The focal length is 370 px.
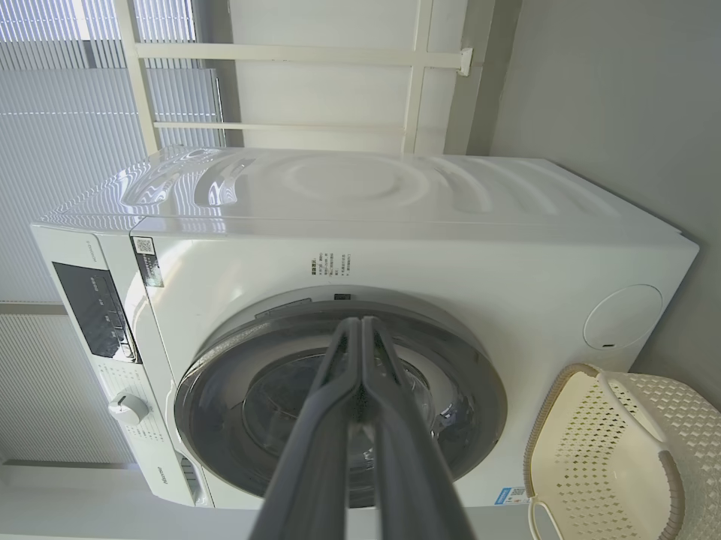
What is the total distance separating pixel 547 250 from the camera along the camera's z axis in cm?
40.7

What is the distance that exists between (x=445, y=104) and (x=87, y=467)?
273.4 cm

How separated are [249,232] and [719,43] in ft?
1.90

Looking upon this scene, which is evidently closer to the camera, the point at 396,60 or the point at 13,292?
the point at 396,60

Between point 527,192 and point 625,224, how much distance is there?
0.445ft

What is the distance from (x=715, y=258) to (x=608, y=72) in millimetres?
355

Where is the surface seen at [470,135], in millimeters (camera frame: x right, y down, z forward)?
(307, -377, 1025)

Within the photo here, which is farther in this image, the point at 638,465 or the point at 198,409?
the point at 638,465

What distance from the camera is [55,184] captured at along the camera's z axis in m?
1.23

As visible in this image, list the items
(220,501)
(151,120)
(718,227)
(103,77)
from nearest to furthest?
(718,227)
(220,501)
(151,120)
(103,77)

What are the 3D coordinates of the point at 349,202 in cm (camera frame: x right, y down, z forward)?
(-1.4, -9.0, 48.7)

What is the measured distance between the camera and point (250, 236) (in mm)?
404

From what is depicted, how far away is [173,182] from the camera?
1.746ft

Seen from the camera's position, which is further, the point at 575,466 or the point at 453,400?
the point at 575,466

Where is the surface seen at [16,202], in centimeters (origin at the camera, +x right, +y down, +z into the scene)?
(-126.4, -24.8, 126.4)

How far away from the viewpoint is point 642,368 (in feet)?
1.68

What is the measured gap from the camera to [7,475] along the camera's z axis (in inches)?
79.48

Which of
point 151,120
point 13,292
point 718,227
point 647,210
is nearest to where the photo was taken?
point 718,227

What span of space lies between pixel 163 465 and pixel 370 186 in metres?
0.58

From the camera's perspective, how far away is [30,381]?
173.4 centimetres

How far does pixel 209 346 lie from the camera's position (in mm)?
410

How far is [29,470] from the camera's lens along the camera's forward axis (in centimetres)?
206.0

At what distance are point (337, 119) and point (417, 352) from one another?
89.6cm
